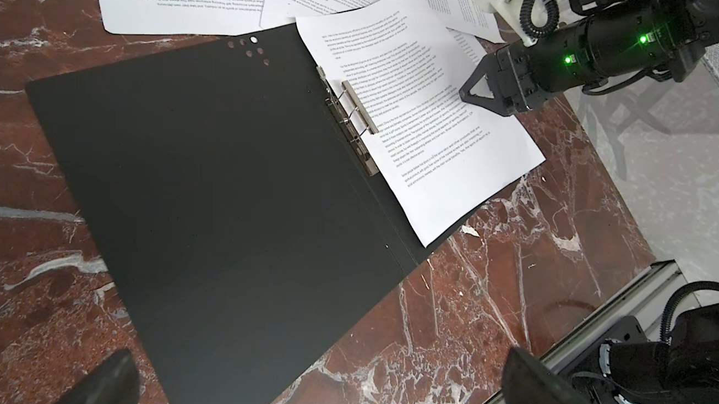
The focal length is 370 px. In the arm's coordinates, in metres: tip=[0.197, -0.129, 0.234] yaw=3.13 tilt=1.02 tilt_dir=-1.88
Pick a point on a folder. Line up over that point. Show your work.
Folder: at (257, 240)
Spot straight below the gripper: (184, 370)
Error right in the image ≈ 0.049 m
Error up in the image ≈ 0.097 m
Image right, in the arm's axes = (cos(yaw), sin(yaw)) = (cos(3.13), sin(3.13)) = (-1.000, 0.012)
Image up, in the arm's axes = (-sin(yaw), cos(yaw)) = (-0.012, -1.000)
Move = error right × image right + error up × image up = 0.049 × (-1.000, 0.012) + 0.097 × (-0.012, -1.000) = (-0.050, -0.096) m
Target = tip + move = (0.197, -0.129) + (-0.050, -0.096) = (0.147, -0.225) m
Distance to move = √((-0.050)² + (-0.096)²) = 0.108 m
Lined up to begin with (within 0.02 m)? 0.108 ≥ 0.02, so no
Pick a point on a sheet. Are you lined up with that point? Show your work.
Sheet: at (448, 151)
Spot straight below the gripper: (184, 370)
Error right in the image ≈ 0.305 m
Error up in the image ≈ 0.240 m
Image right, in the arm's axes = (cos(yaw), sin(yaw)) = (cos(3.13), sin(3.13)) = (-1.000, 0.012)
Image up, in the arm's axes = (-sin(yaw), cos(yaw)) = (-0.012, -1.000)
Move = error right × image right + error up × image up = 0.305 × (-1.000, 0.012) + 0.240 × (-0.012, -1.000) = (-0.308, -0.236) m
Target = tip + move = (0.197, -0.129) + (-0.308, -0.236) = (-0.111, -0.365) m
Distance to move = √((-0.308)² + (-0.236)²) = 0.388 m
Lined up (within 0.02 m)? 0.388 ≥ 0.02, so no
